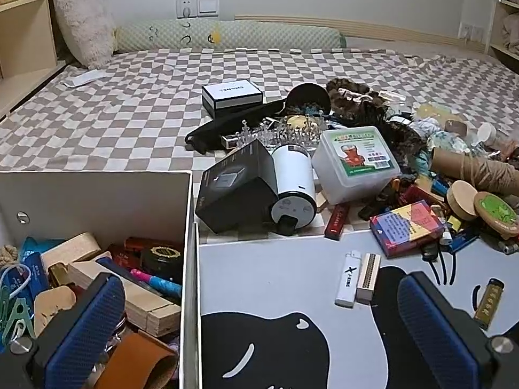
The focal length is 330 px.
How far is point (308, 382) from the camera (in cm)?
25.7
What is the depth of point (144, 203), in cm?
34.1
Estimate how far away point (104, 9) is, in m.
0.971
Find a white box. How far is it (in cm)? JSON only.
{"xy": [115, 206], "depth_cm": 34.0}
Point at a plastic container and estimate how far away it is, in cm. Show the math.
Location: (355, 163)
Edges: (340, 129), (368, 197)
Size in pixels = √((368 - 340)² + (197 - 129)²) = 74 px
Real size ≈ 10.4 cm
Distance from the camera = focal length · real size / size in pixels = 330 · 10.4 / 74 = 46.4 cm
